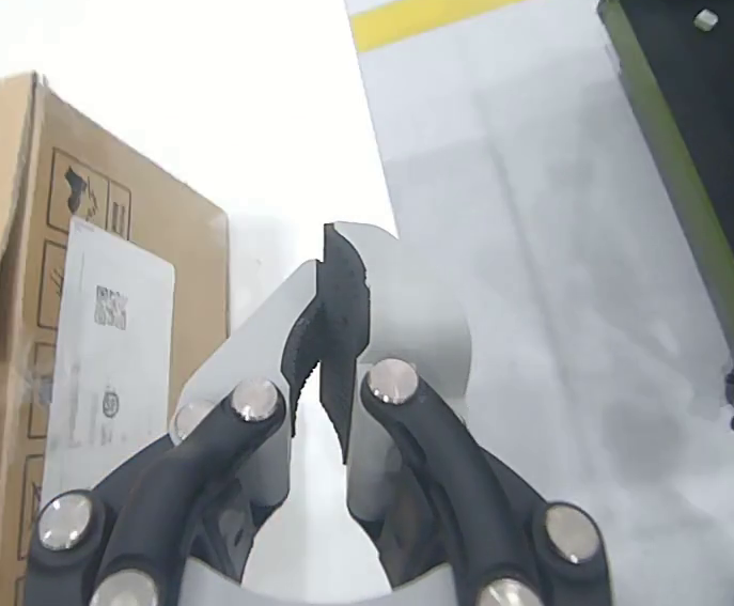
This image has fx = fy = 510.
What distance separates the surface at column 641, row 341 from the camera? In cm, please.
80.8 cm
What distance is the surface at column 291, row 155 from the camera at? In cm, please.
33.7 cm
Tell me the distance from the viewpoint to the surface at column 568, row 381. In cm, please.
82.5 cm
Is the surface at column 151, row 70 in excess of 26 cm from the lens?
yes
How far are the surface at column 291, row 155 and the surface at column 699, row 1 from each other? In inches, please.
30.4 in
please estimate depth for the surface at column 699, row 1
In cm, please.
73.4 cm
